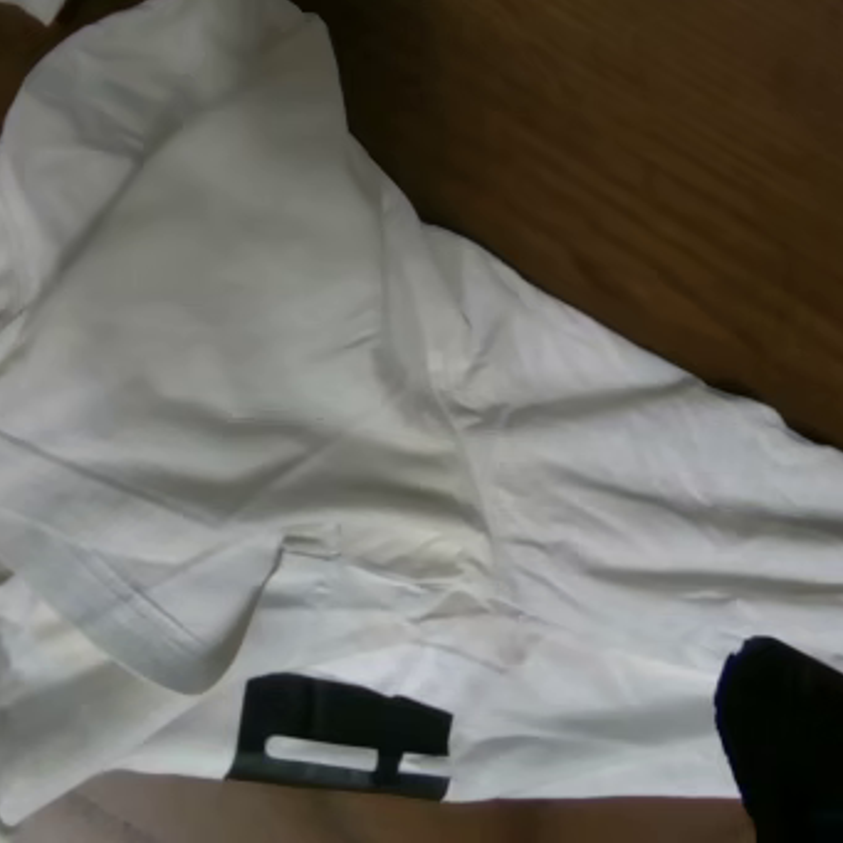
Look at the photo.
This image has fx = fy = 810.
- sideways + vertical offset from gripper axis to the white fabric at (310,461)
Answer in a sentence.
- It's 0.5 inches left and 2.8 inches down.
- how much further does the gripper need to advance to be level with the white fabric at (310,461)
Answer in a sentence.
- The white fabric at (310,461) is 6.8 inches ahead.
